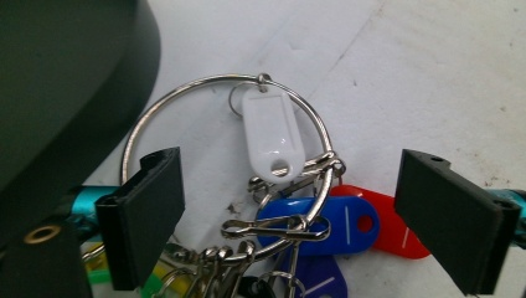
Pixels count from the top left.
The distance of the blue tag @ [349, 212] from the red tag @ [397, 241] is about 23 millimeters.
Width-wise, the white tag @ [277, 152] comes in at 21 millimeters.
